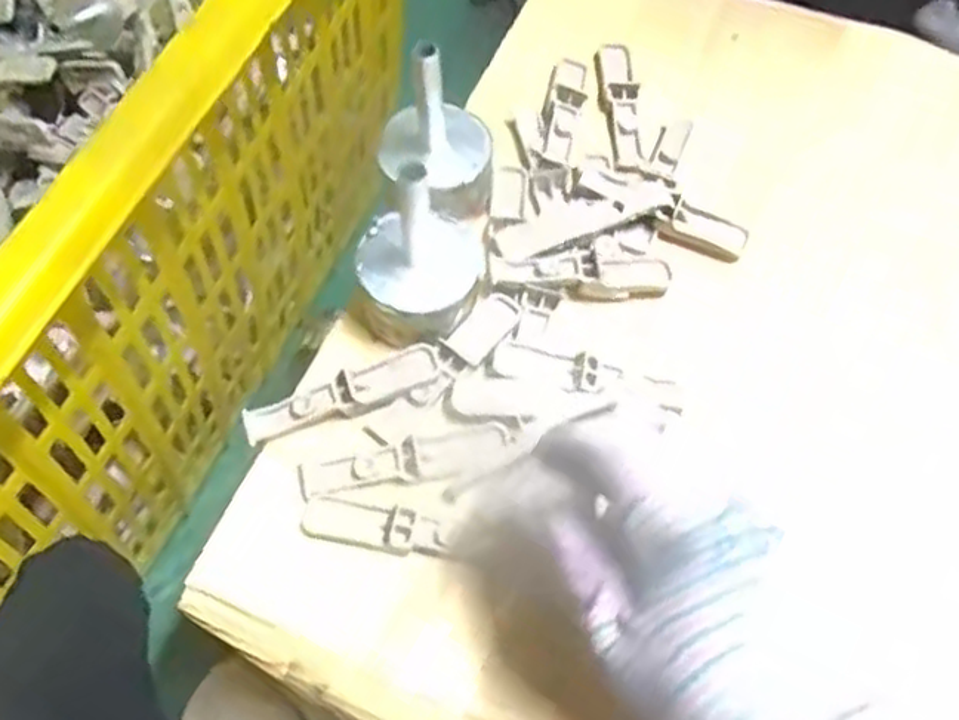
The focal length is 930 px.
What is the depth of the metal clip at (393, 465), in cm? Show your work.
Edges: (298, 476), (510, 442)
Actual span ≈ 10.4 cm
Span in pixels = √((510 − 298)² + (476 − 442)²) = 215 px
Distance from the camera = focal length × actual span / span in pixels = 930 × 10.4 / 215 = 45.0 cm
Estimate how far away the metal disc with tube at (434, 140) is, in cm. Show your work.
Edges: (434, 44), (434, 209)
Actual span ≈ 8.7 cm
Span in pixels = 209 − 44 = 165 px
Distance from the camera = focal length × actual span / span in pixels = 930 × 8.7 / 165 = 49.0 cm
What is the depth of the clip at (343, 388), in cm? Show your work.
Edges: (244, 429), (440, 360)
Actual span ≈ 10.4 cm
Span in pixels = √((440 − 244)² + (429 − 360)²) = 208 px
Distance from the camera = focal length × actual span / span in pixels = 930 × 10.4 / 208 = 46.5 cm
